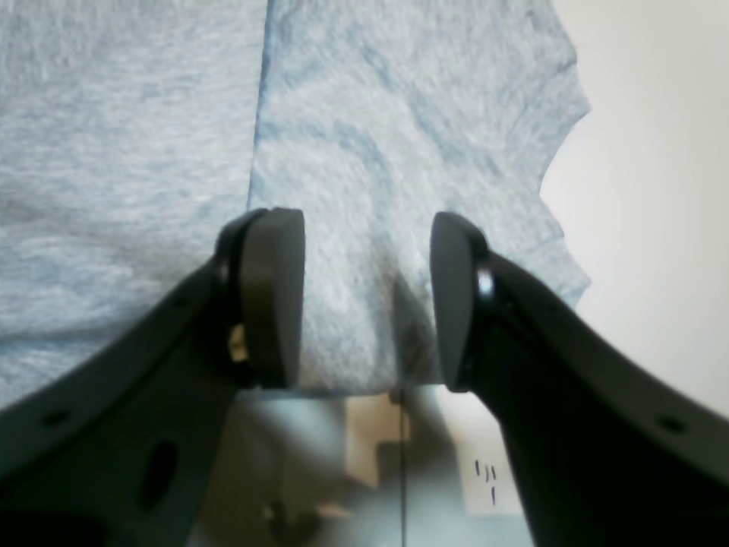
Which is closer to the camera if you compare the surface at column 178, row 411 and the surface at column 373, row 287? The surface at column 178, row 411
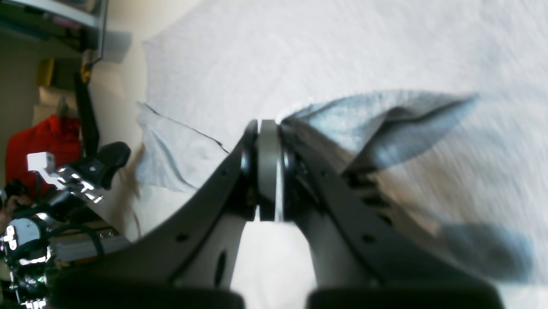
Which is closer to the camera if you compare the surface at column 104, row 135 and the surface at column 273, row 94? The surface at column 273, row 94
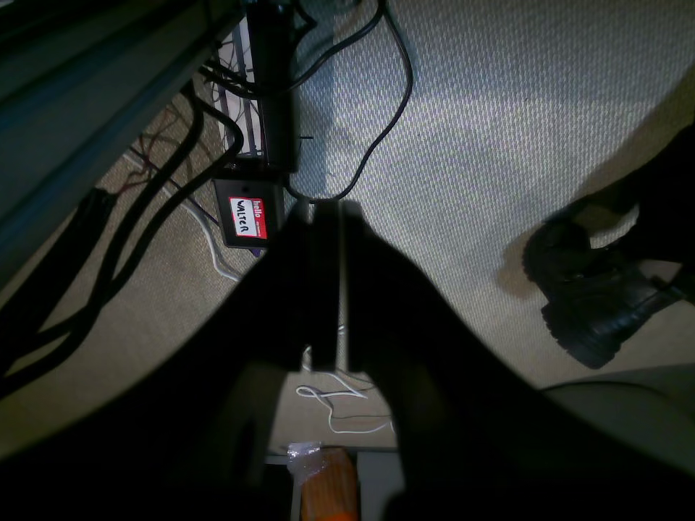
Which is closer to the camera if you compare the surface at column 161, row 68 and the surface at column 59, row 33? The surface at column 59, row 33
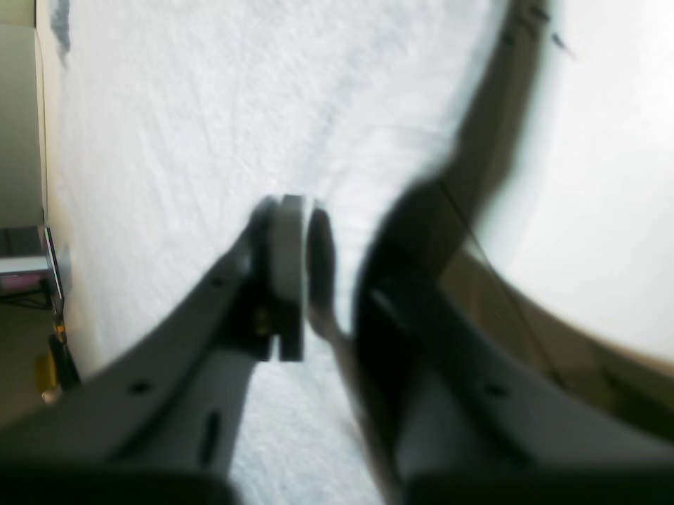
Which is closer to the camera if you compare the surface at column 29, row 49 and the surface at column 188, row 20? The surface at column 188, row 20
